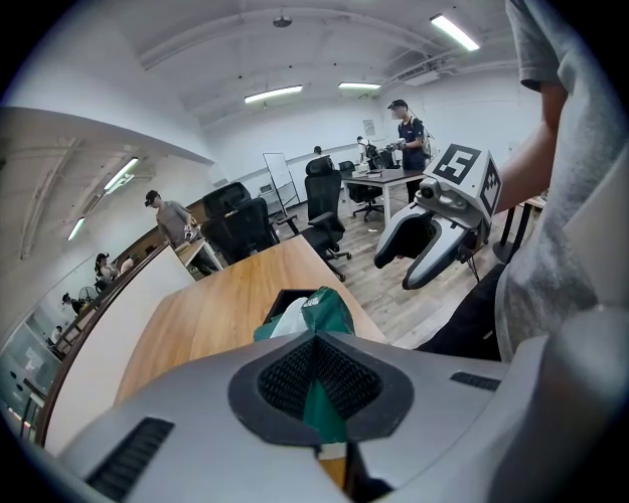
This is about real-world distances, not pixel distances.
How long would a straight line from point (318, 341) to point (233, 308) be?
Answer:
Somewhere around 51.8 centimetres.
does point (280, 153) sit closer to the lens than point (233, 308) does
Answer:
no
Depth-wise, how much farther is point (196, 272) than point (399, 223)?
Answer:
Point (196, 272) is 272.2 centimetres farther back.
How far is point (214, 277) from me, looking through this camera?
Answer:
Close to 75.4 centimetres.
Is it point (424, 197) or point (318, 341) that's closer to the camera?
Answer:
Going with point (318, 341).
